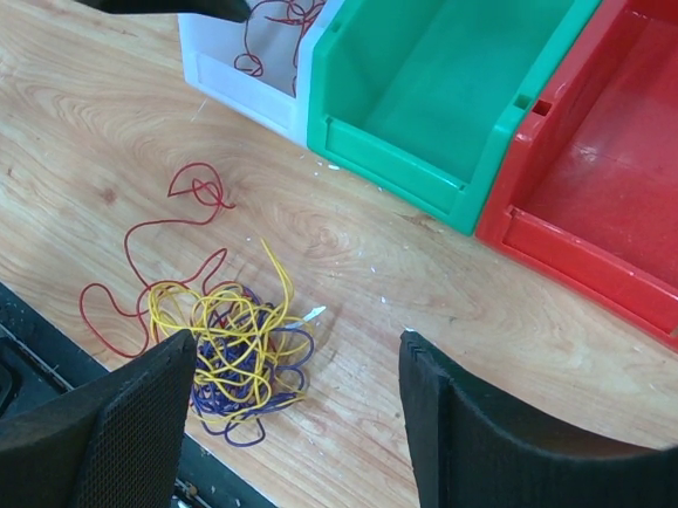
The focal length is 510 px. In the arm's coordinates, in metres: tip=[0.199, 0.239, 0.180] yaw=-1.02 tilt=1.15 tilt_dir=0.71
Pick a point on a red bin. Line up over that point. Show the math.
Red bin: pixel (652, 204)
Where the gripper would land: (407, 376)
Offset right in the picture ≈ 0.141 m
Offset up in the picture ≈ 0.090 m
Picture right, in the arm's axes = (cos(yaw), sin(yaw)) = (cos(-1.02), sin(-1.02)) = (0.523, -0.852)
Picture up, in the arm's axes = (-sin(yaw), cos(yaw)) = (0.852, 0.523)
Move = offset right × picture right + offset up × picture up = 0.141 × (0.523, -0.852) + 0.090 × (0.852, 0.523) = (0.150, -0.073) m
New position = tip + move = (0.199, 0.239) + (0.150, -0.073) = (0.349, 0.166) m
Distance to move = √(0.150² + (-0.073)²) = 0.167 m
Lined up to begin with (within 0.02 m)? 0.167 ≥ 0.02, so no
